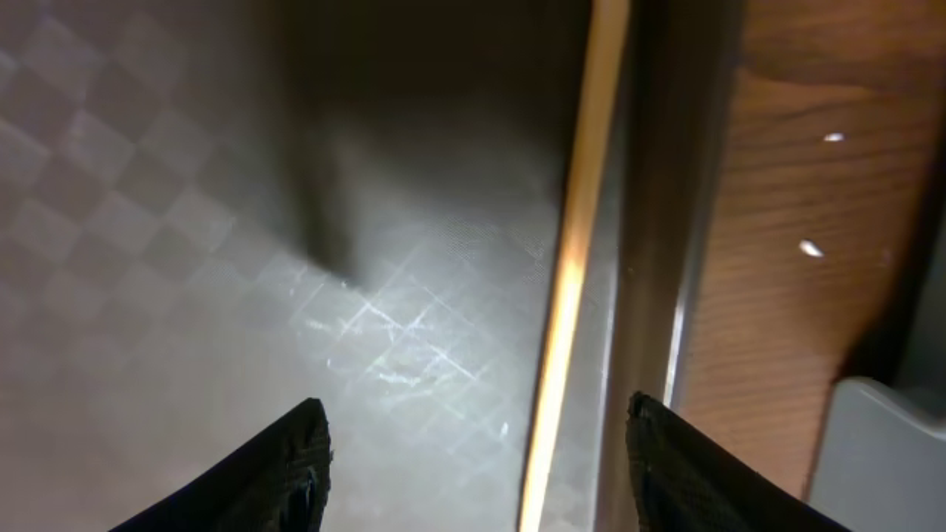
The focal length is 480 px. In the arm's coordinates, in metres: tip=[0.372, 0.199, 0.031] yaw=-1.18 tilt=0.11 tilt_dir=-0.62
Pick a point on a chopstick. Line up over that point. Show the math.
Chopstick: at (580, 251)
Spot straight below the gripper: (455, 336)
Gap right in the image ≈ 0.032 m
Gap up in the image ≈ 0.026 m
Image right, in the arm's axes = (cos(yaw), sin(yaw)) = (cos(-1.18), sin(-1.18)) = (0.381, -0.925)
Image up, in the arm's axes = (-sin(yaw), cos(yaw)) = (0.925, 0.381)
Move = gap right * image right + gap up * image up = 0.032 * (0.381, -0.925) + 0.026 * (0.925, 0.381) = (0.036, -0.020) m
New position = tip + move = (0.372, 0.199) + (0.036, -0.020) = (0.408, 0.179) m
Length of the move = sqrt(0.036^2 + (-0.020)^2) = 0.041 m
Lined up before moving (within 0.02 m)? 0.041 >= 0.02, so no
